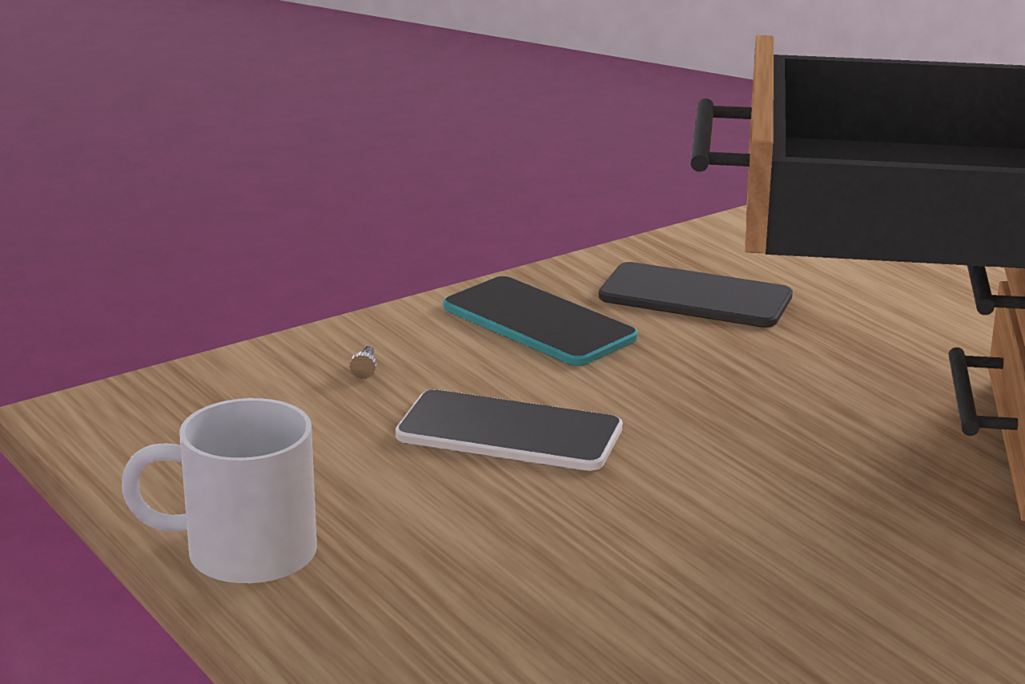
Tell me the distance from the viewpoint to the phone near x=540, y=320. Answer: 1.45 metres
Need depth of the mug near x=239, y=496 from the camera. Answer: 1.11 metres
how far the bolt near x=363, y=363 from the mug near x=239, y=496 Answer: 0.28 metres
